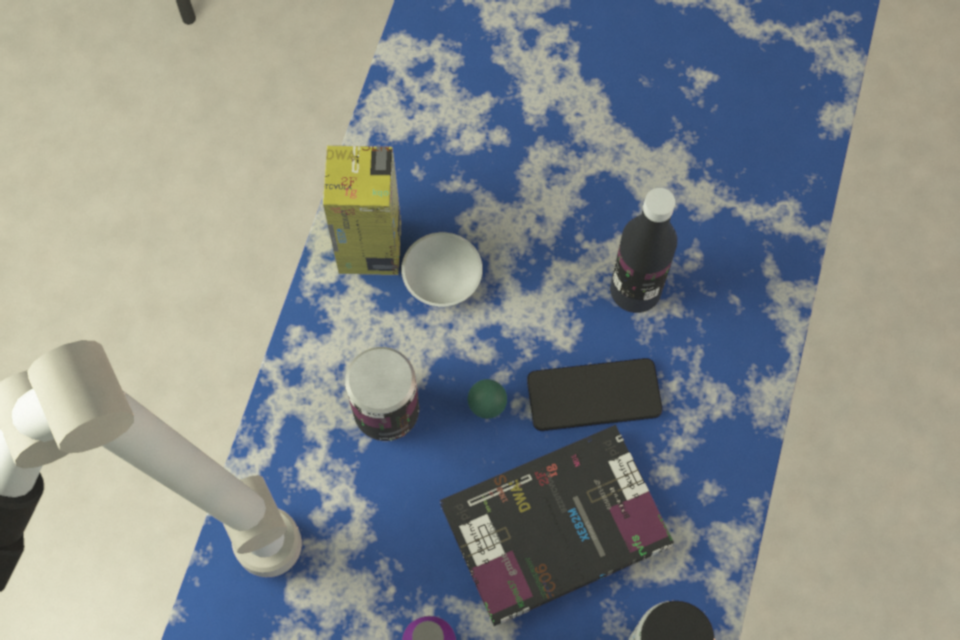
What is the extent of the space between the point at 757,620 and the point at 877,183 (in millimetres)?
871

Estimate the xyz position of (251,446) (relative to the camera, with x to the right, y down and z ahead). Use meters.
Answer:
(-0.253, 0.140, 1.577)

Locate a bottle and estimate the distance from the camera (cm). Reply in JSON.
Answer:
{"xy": [645, 254], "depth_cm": 149.6}

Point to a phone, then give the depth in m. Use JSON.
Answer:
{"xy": [594, 394], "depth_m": 1.592}

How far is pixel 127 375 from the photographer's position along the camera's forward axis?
2560mm

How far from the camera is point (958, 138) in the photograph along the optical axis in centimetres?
274.0

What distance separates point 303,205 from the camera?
2.68 m

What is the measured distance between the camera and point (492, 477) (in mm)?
1545

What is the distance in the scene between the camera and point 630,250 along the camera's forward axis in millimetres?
1505

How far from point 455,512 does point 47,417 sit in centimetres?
64.5

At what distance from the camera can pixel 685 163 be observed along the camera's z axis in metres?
1.71

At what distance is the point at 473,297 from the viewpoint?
5.389 feet

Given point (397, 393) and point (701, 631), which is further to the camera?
point (397, 393)

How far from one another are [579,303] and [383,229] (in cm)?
25.5

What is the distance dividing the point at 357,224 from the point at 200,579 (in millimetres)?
415

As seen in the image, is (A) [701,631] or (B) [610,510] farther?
(B) [610,510]

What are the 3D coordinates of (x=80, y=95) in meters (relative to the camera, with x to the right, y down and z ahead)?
(-0.776, -0.436, 2.768)

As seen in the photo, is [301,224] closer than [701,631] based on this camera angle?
No

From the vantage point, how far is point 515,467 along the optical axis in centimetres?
154.9
